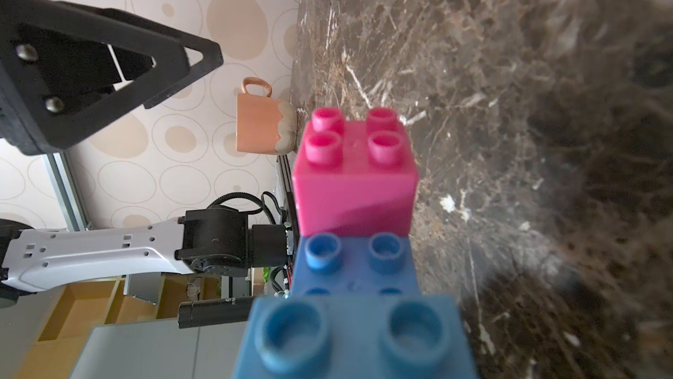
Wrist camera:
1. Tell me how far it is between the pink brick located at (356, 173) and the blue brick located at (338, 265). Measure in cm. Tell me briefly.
Looks like 2.2 cm.
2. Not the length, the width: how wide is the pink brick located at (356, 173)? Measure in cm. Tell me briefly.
About 3.1 cm across.
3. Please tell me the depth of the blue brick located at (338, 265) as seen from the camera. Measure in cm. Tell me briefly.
7.1 cm, roughly.
